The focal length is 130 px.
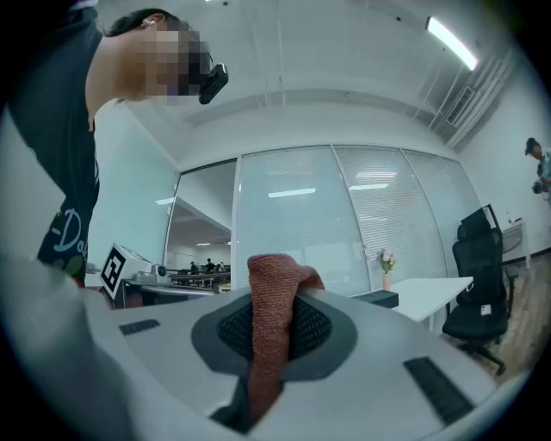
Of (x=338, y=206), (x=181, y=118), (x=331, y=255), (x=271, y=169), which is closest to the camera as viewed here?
(x=331, y=255)

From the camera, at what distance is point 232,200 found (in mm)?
1302

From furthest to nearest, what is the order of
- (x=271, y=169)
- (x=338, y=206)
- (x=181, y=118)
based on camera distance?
(x=181, y=118)
(x=271, y=169)
(x=338, y=206)

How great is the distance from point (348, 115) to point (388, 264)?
7.217 ft

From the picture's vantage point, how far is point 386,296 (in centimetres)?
49.1

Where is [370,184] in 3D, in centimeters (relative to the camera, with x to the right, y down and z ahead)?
(97.4, -37.0, 117.3)

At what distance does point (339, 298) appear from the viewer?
74 mm

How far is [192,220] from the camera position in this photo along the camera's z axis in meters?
1.857

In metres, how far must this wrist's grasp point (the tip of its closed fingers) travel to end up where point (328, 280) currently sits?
1.024

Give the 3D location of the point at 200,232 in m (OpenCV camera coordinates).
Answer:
(-1.175, 0.186, 1.785)

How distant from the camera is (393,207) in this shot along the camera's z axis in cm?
106.6

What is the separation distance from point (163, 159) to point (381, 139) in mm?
2952

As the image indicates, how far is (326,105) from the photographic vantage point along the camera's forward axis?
1745 mm

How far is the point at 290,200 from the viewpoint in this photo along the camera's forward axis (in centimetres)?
120.0

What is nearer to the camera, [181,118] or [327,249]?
[327,249]

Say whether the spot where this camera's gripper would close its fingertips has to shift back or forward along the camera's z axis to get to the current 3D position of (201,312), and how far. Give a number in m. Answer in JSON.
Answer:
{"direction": "back", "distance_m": 0.047}

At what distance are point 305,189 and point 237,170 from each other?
2.600 ft

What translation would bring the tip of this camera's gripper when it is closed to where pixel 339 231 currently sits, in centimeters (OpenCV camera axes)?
(53.9, 4.6, 95.1)

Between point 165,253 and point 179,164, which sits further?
point 179,164

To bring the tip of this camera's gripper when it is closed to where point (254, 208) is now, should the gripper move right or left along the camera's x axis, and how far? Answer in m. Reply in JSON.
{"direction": "left", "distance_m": 0.217}

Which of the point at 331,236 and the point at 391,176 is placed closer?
the point at 331,236

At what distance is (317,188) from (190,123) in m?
2.442

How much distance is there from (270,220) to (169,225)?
1277mm

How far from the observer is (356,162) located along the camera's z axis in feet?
4.211

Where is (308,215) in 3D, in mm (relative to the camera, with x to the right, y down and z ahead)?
(272, -36, 1133)

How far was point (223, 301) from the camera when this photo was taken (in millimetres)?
73

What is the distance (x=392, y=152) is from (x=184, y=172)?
9.521 feet
